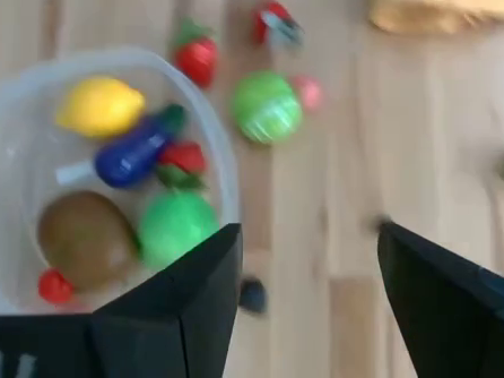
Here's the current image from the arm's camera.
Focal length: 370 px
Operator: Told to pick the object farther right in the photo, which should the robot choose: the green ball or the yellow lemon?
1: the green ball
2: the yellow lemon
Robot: 1
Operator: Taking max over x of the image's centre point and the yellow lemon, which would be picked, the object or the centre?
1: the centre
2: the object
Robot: 1
